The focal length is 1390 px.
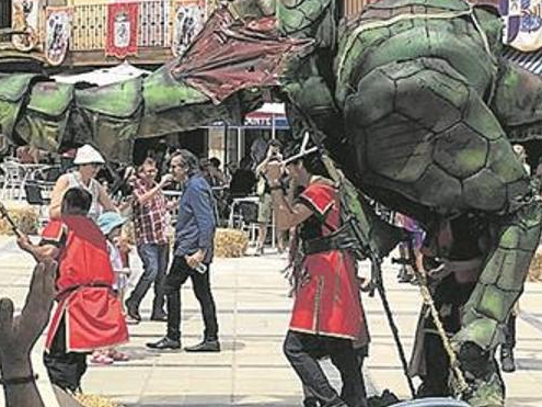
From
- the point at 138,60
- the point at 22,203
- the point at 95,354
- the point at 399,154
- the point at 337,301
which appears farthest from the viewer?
the point at 138,60

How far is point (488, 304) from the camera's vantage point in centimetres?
676

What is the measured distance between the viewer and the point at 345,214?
287 inches

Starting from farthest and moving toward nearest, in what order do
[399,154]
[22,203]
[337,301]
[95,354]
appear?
[22,203] → [95,354] → [337,301] → [399,154]

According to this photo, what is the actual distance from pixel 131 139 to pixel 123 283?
15.6 ft

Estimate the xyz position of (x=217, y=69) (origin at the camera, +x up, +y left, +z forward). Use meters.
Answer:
(0.69, 0.28, 7.17)

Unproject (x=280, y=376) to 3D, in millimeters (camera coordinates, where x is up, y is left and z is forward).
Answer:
(-1279, -73, 10284)

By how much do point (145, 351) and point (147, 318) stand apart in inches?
74.7

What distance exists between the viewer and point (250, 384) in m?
9.94

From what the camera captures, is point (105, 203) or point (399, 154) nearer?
point (399, 154)

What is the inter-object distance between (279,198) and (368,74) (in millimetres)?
1589

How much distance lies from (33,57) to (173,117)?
78cm

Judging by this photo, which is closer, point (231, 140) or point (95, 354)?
point (95, 354)

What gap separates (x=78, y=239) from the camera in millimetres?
8364

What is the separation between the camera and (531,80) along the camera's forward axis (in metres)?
7.28

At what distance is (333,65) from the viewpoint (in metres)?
7.08

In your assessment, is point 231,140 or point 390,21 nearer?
point 390,21

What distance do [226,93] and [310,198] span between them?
3.92 ft

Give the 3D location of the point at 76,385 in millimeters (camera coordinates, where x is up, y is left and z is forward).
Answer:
(-1091, 1170, 8305)

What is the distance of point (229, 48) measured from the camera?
7200 millimetres

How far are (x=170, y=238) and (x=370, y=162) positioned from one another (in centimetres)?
663

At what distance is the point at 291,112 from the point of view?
7271 mm

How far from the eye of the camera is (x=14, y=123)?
7111 mm
